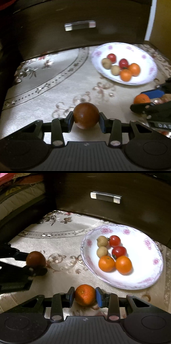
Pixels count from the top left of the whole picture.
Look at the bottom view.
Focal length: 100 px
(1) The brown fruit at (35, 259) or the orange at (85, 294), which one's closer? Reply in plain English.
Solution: Of the brown fruit at (35, 259) and the orange at (85, 294), the one nearer the lens is the orange.
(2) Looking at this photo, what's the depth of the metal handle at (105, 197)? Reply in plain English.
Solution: The metal handle at (105, 197) lies at roughly 23.1 centimeters from the camera.
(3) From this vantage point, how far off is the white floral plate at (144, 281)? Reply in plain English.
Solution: The picture puts the white floral plate at (144, 281) at a depth of 14.8 centimeters.
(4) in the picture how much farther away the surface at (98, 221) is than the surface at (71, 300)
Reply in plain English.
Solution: Relative to the surface at (71, 300), the surface at (98, 221) is further back by 20.3 centimeters.
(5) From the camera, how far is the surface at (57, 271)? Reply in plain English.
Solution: The depth of the surface at (57, 271) is 19.9 centimeters.
